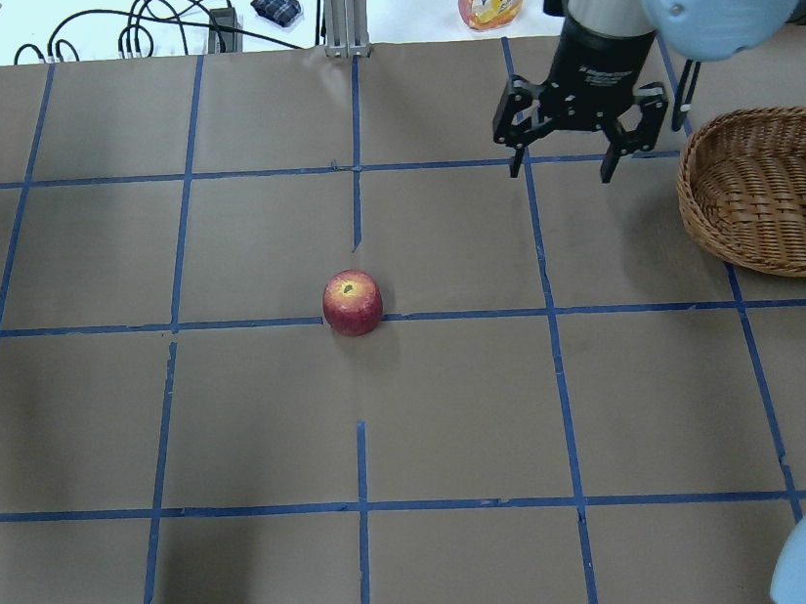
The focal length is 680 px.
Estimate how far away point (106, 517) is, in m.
0.798
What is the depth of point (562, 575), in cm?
74.2
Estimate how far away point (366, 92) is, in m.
1.038
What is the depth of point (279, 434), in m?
0.829
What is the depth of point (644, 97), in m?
0.608
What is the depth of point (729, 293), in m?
0.869
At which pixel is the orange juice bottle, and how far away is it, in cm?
(483, 4), 115.2 cm
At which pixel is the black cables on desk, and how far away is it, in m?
(160, 24), 1.231 m
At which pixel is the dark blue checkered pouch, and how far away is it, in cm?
(280, 10), 120.9 cm
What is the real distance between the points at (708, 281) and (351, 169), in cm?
50.0
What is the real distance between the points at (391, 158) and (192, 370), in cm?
41.4
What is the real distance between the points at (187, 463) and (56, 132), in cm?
57.0
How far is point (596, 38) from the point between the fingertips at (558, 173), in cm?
17.3
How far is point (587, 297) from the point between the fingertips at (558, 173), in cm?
23.4
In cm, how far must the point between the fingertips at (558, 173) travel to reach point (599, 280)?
24.4
